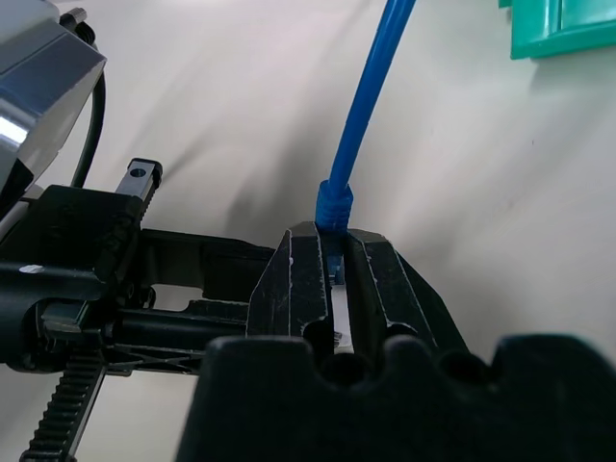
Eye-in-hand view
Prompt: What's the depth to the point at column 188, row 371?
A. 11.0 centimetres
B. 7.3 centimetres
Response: A. 11.0 centimetres

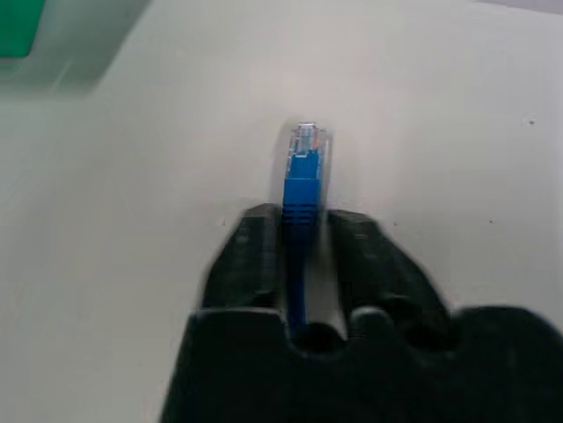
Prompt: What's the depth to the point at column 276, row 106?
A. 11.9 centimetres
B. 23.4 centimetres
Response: A. 11.9 centimetres

